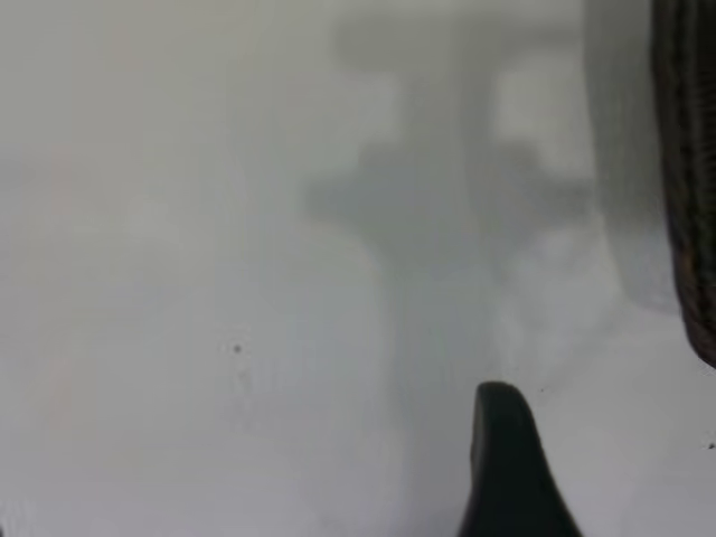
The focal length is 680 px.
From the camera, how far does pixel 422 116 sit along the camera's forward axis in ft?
1.261

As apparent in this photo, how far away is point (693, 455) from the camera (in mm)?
415

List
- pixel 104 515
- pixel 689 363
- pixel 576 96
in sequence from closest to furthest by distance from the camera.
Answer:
pixel 576 96, pixel 689 363, pixel 104 515

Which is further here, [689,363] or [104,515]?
[104,515]

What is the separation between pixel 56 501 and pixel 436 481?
26.6 centimetres

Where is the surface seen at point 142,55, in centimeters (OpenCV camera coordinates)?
(-12.7, -12.7, 39.5)

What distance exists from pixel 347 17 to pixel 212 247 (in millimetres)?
156

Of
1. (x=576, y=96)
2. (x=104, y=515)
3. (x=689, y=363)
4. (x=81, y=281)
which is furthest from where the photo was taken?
(x=104, y=515)

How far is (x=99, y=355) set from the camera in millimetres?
450

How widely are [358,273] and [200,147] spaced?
0.391ft

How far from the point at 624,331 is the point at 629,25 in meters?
0.169

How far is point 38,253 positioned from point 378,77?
0.240 meters

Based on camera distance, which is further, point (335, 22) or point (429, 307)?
point (429, 307)

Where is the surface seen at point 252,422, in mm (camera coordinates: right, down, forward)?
(-74, 95, 448)

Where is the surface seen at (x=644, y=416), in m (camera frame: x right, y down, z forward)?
(0.167, 0.084, 0.413)

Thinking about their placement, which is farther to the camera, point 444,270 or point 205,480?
point 205,480

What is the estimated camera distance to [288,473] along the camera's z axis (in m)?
0.454

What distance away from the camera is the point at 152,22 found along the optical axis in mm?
389

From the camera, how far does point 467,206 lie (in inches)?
15.53

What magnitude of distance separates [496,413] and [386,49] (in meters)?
0.301

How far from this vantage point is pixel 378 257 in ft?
1.342

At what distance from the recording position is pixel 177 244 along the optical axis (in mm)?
423

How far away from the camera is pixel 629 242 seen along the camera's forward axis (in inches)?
15.30
